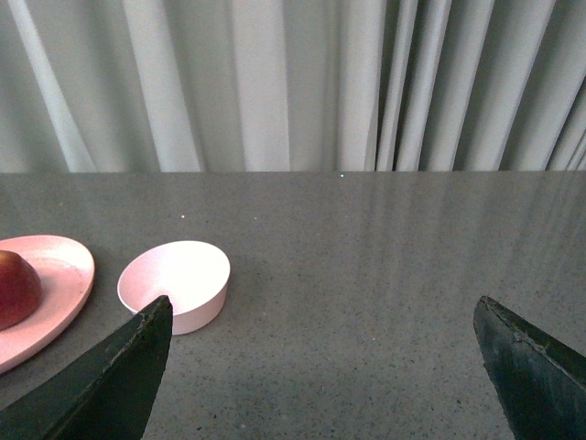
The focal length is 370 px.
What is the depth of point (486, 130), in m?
0.667
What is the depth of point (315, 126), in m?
0.676
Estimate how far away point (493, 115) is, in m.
0.646
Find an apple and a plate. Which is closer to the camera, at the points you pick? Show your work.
Apple: pixel (21, 291), depth ~ 38.3 cm
Plate: pixel (61, 260), depth ~ 47.6 cm
Comparison: 38.3 < 47.6
Answer: apple
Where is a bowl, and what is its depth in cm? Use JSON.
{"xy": [186, 270], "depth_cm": 45.3}
